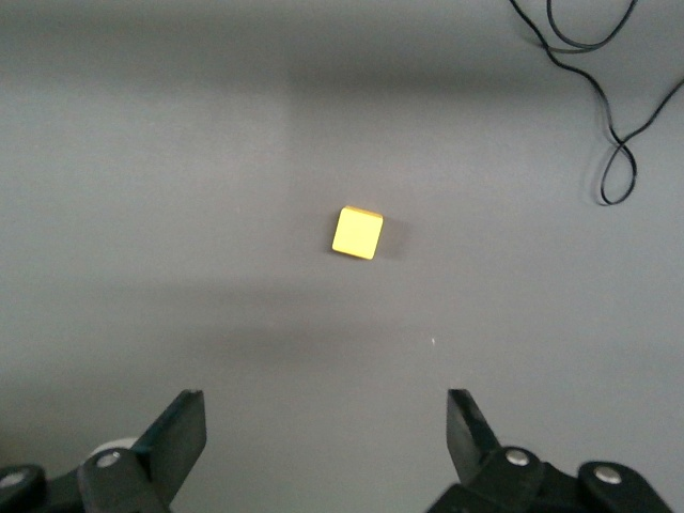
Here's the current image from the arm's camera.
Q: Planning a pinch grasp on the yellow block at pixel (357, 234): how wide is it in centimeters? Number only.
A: 5.4
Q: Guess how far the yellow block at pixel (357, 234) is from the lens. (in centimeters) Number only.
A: 50.8
